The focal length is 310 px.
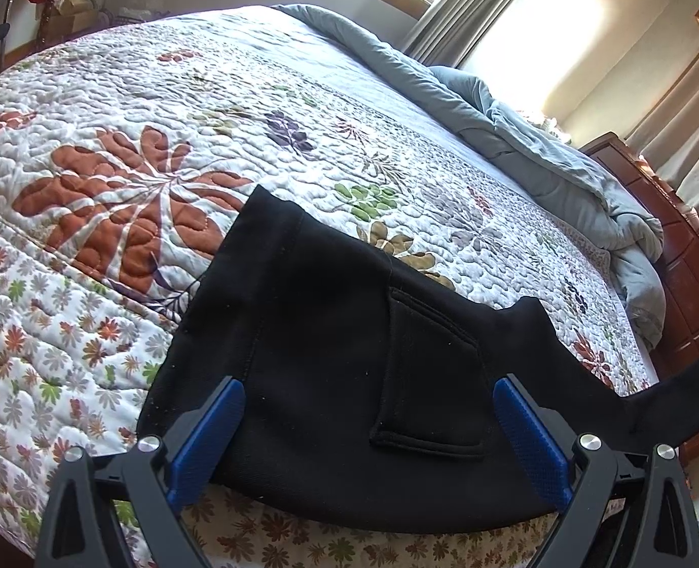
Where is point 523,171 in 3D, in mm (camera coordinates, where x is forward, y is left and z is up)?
(860, -567, 373)

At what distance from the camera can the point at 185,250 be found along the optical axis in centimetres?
17.0

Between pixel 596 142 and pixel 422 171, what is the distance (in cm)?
183.6

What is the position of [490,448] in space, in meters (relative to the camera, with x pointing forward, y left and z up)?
(0.173, -0.093, -0.111)

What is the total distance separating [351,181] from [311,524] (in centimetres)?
31.8

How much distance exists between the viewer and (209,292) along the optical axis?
130 mm

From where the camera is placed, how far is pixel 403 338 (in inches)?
7.04

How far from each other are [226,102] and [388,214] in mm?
239

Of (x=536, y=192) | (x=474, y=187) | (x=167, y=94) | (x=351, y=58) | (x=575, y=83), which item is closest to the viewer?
(x=167, y=94)

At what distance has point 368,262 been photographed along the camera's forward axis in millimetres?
191

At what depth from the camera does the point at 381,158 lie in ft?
1.362

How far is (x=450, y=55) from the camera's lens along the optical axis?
1.434 metres

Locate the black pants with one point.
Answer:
[349, 375]

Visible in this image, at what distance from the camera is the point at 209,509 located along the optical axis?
0.322 ft

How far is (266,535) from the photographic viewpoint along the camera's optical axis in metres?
0.103

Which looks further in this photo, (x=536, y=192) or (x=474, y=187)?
(x=536, y=192)

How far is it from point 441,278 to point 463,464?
0.185 metres

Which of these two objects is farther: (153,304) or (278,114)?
(278,114)

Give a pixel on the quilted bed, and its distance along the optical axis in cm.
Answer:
(167, 96), 25.5 cm
